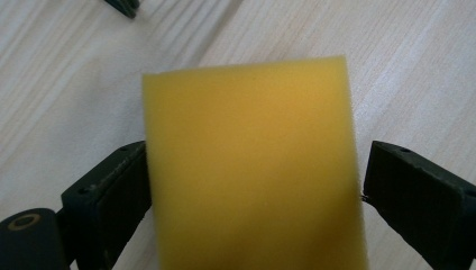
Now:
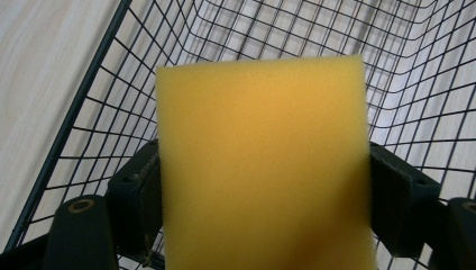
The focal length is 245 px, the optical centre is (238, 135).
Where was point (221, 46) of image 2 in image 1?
out of view
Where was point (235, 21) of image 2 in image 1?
out of view
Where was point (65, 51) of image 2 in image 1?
out of view
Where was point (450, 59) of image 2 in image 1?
out of view
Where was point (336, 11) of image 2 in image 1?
out of view
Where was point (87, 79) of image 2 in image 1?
moved
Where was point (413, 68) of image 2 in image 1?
out of view
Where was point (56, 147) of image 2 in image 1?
moved
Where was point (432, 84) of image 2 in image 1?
out of view
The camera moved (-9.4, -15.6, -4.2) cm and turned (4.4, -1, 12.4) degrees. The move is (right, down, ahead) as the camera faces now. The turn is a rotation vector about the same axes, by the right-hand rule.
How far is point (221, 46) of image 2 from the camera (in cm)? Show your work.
Same point in image 1: out of view, so can't triangulate
Depth by eye ≈ 16.9 cm
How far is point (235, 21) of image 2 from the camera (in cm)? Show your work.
Same point in image 1: out of view, so can't triangulate
Depth by eye ≈ 17.0 cm
